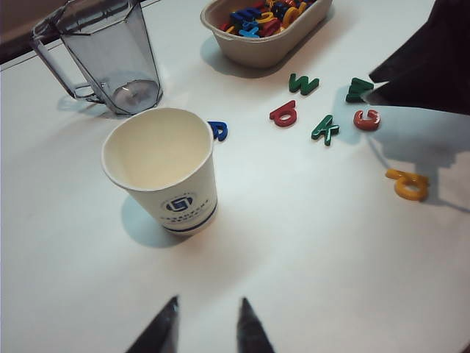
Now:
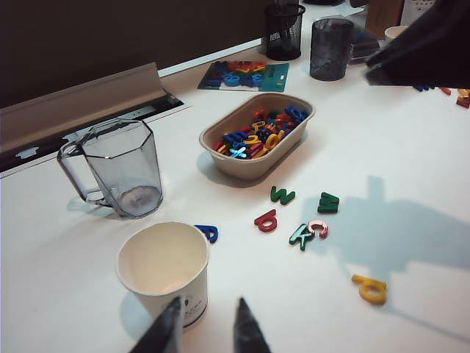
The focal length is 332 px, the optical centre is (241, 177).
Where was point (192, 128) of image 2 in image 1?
[194, 11]
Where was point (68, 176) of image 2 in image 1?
[47, 65]
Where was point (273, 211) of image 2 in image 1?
[292, 102]
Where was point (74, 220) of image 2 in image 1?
[65, 121]
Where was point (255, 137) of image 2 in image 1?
[269, 15]
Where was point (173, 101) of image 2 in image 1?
out of view
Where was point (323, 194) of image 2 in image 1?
[354, 80]
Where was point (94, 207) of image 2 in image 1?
[86, 105]
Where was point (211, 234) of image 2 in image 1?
[220, 131]
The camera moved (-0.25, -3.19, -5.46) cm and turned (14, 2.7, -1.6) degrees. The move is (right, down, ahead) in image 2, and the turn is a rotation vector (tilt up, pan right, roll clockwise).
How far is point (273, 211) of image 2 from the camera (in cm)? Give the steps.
Same point in image 1: (292, 102)
Lens distortion: small
Without the rotation = (292, 102) rotated by (-14, -2.7, 1.6) degrees = (276, 186)
Disparity in y = 186 − 211 = -25 px
Pixels from centre = 186 − 177 = 9 px
Depth = (focal length × move down − pixels from centre × move ahead) / disparity = (332 × (-3.19) − 9 × (-5.46)) / (-25) = (-1059.08 − (-49.14)) / (-25) = -1009.94 / (-25) = 40.4 cm
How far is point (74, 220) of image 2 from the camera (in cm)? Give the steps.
Same point in image 1: (65, 121)
Lens distortion: small
Without the rotation = (65, 121) rotated by (-14, -2.7, 1.6) degrees = (47, 197)
Disparity in x = 47 − 74 = -27 px
Pixels from centre = 47 − 241 = -194 px
Depth = (focal length × move right − pixels from centre × move ahead) / disparity = (332 × (-0.25) − (-194) × (-5.46)) / (-27) = (-83 − 1059.24) / (-27) = -1142.24 / (-27) = 42.3 cm
